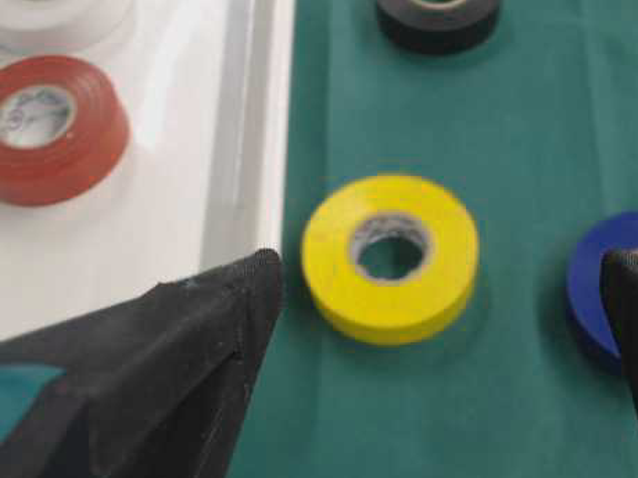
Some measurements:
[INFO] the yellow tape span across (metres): 0.074
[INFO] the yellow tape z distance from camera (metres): 0.361
